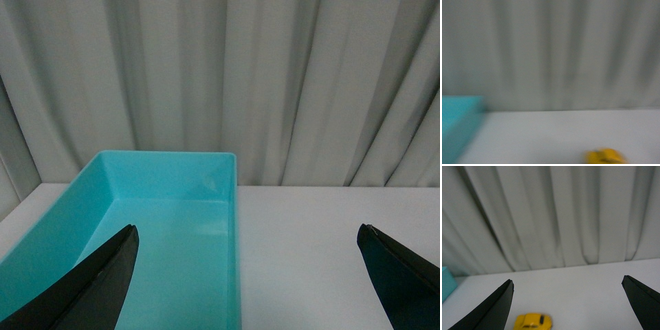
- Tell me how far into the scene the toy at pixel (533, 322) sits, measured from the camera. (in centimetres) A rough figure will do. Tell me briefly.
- Depth: 34 centimetres.
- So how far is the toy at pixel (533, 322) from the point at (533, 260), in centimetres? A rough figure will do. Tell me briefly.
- Close to 24 centimetres.
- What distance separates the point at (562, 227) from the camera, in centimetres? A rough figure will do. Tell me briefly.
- 42 centimetres from the camera.
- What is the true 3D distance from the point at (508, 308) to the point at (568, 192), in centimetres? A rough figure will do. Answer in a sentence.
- That's roughly 33 centimetres.
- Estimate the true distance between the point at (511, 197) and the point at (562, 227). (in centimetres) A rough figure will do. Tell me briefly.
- Close to 17 centimetres.
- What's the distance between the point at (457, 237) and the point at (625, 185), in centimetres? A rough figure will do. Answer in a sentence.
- My estimate is 57 centimetres.
